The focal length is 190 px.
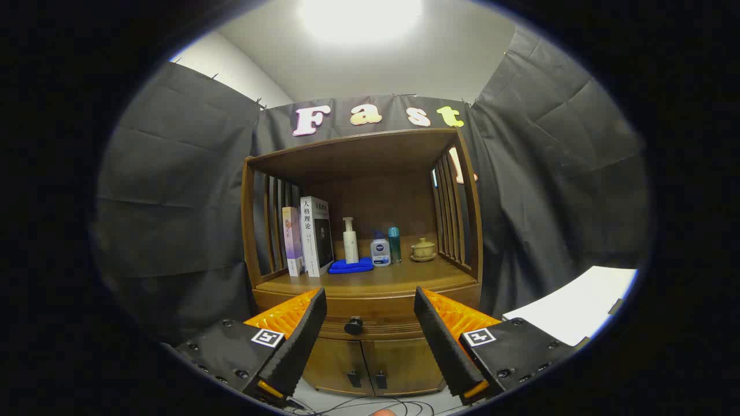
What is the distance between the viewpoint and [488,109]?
1.14m

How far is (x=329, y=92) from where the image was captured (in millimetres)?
1867

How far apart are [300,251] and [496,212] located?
116.0 cm

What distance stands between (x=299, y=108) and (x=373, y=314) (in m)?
1.81

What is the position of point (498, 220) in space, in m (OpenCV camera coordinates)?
(0.800, 0.035, 1.046)

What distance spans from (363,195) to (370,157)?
23.5 cm

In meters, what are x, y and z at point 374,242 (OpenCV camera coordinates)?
(-0.002, 0.099, 0.596)

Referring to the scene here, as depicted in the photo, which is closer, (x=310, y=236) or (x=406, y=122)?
(x=310, y=236)

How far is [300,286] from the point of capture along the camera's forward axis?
1.383 feet

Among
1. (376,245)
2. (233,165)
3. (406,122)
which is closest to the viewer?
(376,245)

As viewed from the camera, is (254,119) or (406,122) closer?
(254,119)

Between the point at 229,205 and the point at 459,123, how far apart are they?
1.91 m

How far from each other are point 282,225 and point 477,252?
1.808 feet

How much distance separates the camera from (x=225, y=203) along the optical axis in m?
0.81

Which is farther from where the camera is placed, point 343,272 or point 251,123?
point 251,123

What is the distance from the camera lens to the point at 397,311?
1.115ft

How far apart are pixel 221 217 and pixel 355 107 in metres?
1.47

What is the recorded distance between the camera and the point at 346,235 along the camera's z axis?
619 mm

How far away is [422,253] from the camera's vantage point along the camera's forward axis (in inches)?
23.13

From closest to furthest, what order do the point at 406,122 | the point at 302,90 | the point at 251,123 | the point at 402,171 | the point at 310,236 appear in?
the point at 310,236
the point at 402,171
the point at 251,123
the point at 406,122
the point at 302,90

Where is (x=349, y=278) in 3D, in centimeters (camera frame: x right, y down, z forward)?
(-6.8, 19.3, 47.8)

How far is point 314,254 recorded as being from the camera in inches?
20.18

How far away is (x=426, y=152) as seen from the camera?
1.683 ft
